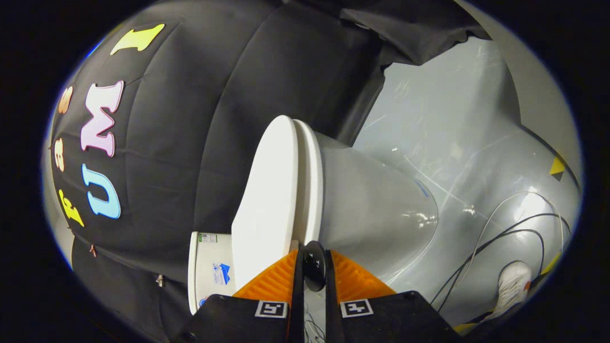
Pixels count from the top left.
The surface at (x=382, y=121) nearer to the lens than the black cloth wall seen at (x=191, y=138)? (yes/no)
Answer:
No
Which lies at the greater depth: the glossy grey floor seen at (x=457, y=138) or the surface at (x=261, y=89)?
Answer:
The surface at (x=261, y=89)
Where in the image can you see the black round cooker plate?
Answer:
Not visible
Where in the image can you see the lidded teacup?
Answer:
Not visible
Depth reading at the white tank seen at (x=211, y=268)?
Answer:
~16.8 inches
